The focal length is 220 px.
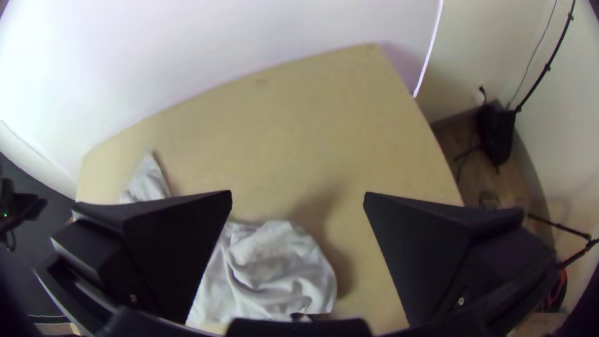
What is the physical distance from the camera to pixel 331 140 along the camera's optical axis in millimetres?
387

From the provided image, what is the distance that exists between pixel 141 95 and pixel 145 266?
0.655 meters

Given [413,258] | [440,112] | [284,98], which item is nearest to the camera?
[413,258]

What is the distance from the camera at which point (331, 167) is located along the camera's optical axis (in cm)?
36.4

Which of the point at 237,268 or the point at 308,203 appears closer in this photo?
the point at 237,268

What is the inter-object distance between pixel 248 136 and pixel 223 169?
3.28 inches

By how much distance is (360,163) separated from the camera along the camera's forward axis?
0.357m

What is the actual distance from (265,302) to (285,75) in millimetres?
461

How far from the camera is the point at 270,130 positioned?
1.391 ft

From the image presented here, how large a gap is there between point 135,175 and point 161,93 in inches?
9.73

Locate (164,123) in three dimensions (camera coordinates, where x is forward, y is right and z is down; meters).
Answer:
(0.506, -0.368, -0.051)

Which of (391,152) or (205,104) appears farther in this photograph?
(205,104)

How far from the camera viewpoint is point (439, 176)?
0.312 m

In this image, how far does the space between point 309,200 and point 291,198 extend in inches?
1.23

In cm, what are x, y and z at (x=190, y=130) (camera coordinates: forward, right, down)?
(47.2, -26.0, -3.0)

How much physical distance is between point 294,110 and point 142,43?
0.415 m

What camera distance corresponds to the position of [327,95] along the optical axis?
1.428 feet

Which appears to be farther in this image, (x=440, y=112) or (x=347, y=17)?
(x=440, y=112)

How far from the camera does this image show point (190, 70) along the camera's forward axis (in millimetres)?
498

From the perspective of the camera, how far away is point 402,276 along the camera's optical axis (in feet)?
0.219

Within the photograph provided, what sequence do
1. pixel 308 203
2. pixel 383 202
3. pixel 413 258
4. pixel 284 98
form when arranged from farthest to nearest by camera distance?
pixel 284 98
pixel 308 203
pixel 383 202
pixel 413 258

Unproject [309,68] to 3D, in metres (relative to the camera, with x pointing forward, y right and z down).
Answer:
(0.481, 0.025, -0.172)

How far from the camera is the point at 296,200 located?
1.146 ft
